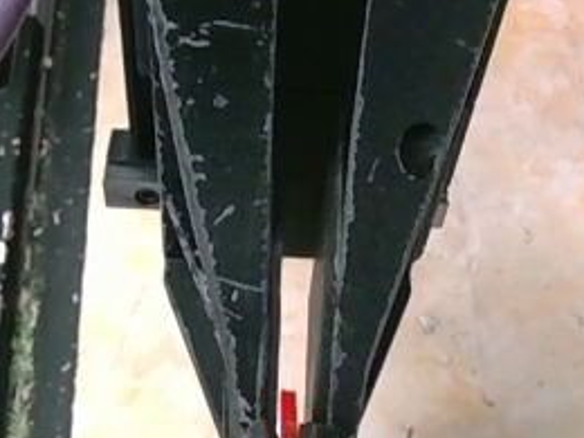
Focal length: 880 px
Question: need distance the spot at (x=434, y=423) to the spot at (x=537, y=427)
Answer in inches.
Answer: 1.7 inches

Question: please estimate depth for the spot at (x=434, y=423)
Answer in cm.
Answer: 36.3 centimetres

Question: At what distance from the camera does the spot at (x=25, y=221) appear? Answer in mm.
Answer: 460 millimetres

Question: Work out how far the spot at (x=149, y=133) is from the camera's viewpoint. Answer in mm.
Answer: 194 millimetres

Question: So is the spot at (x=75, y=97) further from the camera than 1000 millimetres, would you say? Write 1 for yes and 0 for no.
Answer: 0

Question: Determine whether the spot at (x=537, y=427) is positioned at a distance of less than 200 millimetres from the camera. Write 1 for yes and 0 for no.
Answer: 0

